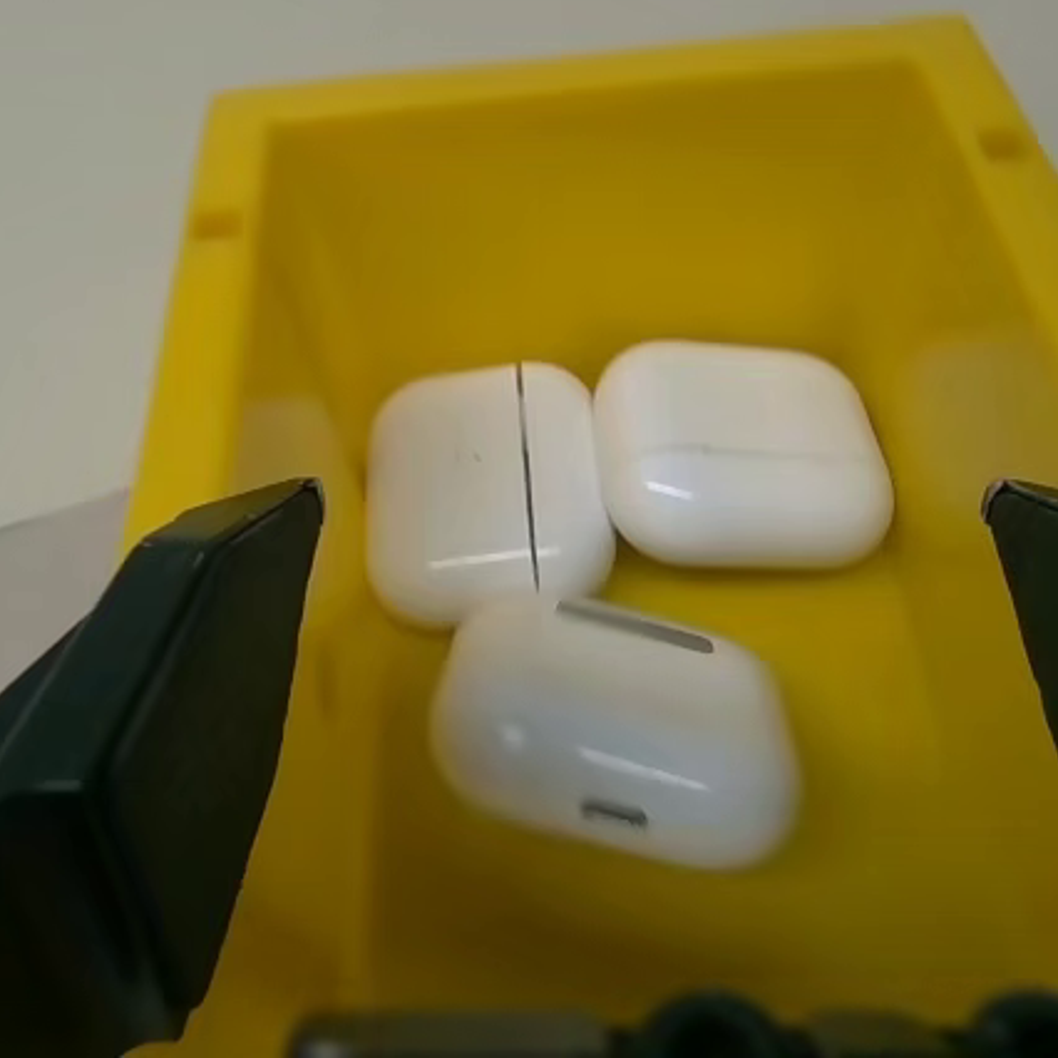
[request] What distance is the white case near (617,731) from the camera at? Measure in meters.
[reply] 0.135 m, roughly.
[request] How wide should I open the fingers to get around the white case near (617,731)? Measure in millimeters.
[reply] My estimate is 34 mm.
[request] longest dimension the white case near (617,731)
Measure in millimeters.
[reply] Roughly 53 mm at its longest.
